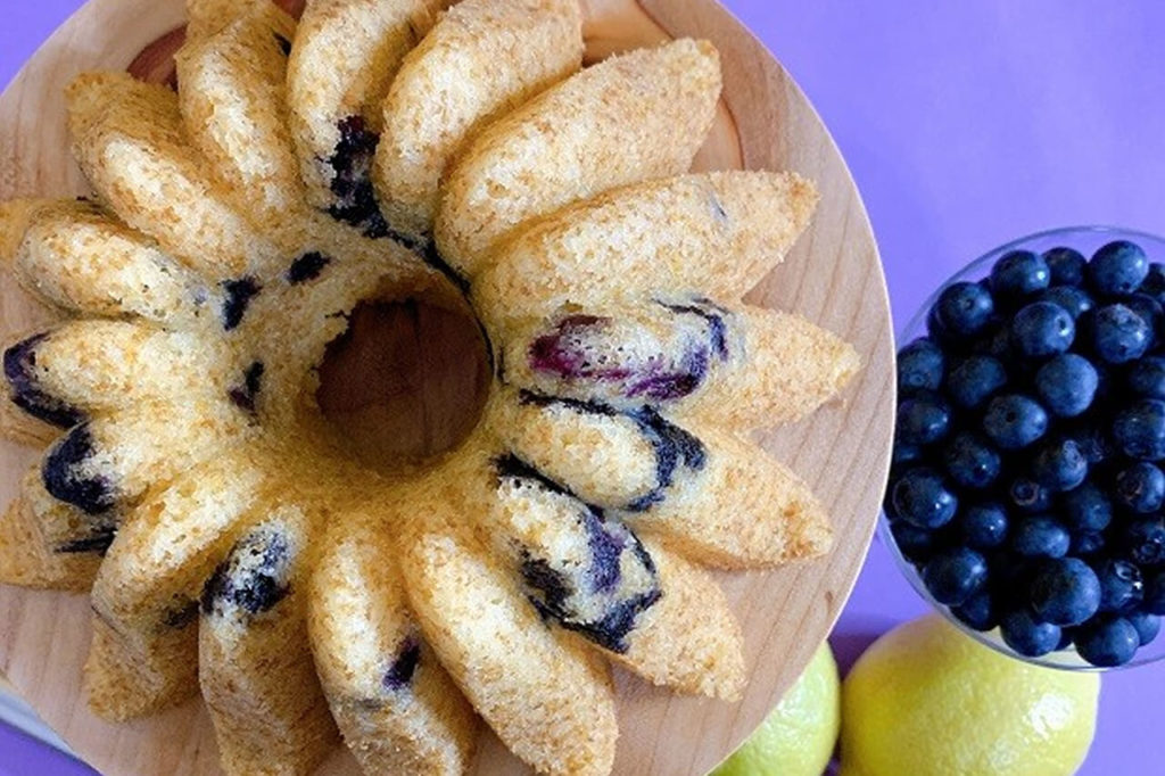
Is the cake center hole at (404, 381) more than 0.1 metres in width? no
